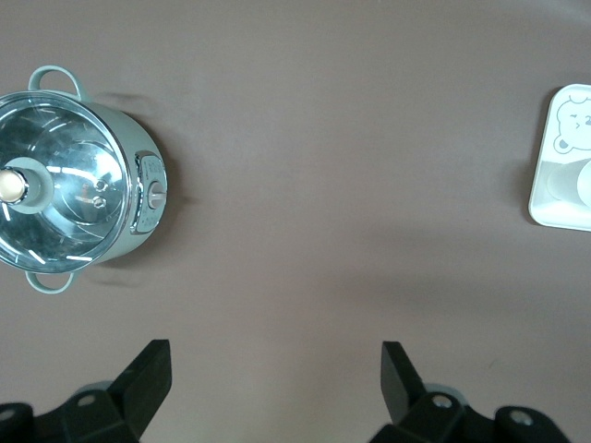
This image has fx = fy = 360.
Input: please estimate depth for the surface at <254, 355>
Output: 24.9 inches
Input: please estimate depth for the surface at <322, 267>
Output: 23.9 inches
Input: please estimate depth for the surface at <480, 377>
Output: 24.5 inches
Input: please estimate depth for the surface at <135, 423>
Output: 4.8 inches
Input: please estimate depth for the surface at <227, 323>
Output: 24.7 inches
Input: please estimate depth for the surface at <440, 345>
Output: 24.3 inches
